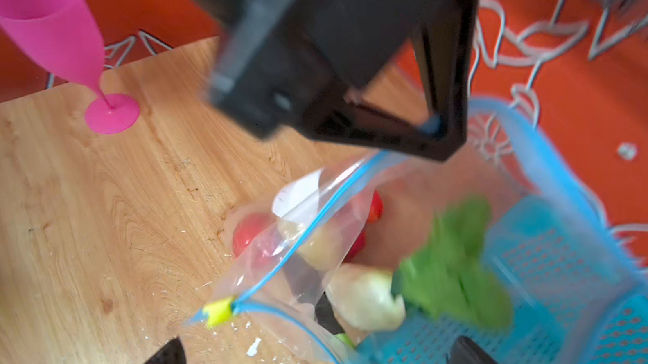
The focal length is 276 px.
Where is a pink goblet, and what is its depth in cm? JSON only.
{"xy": [50, 29], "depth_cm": 29.3}
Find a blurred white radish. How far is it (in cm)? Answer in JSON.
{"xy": [363, 297], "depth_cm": 27.4}
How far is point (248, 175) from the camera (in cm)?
42.1
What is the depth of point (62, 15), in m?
0.292
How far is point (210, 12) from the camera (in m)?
0.064
